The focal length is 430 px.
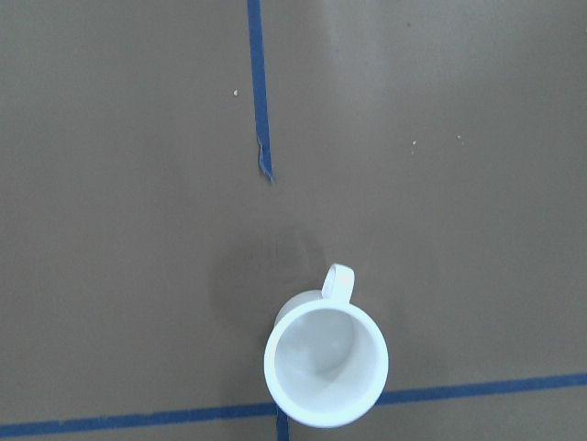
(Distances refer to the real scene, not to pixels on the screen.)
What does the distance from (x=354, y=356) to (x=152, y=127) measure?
0.228 metres

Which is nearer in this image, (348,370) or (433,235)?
(348,370)

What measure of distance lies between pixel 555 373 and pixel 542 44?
26.1cm

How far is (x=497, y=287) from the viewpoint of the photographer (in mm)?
335

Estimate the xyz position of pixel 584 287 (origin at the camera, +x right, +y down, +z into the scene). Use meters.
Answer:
(0.232, 0.052, 0.338)

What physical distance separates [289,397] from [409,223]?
0.157 meters

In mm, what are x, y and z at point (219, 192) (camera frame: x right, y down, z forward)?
(-57, -23, 326)

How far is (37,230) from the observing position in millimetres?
320

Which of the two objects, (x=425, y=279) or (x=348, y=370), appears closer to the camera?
(x=348, y=370)

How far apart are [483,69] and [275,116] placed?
0.552 ft

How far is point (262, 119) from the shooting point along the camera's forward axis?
0.328m

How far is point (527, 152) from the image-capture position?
13.23 inches

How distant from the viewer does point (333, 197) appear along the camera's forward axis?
0.330 metres

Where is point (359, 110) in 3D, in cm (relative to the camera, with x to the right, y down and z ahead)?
(5.2, -8.7, 33.1)

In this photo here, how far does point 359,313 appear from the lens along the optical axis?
0.866ft

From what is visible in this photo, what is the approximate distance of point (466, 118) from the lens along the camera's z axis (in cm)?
33.4

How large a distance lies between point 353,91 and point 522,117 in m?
0.136

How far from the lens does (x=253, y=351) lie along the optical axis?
32.7 cm

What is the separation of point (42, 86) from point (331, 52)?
221 millimetres

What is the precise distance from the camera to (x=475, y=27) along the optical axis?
1.098ft
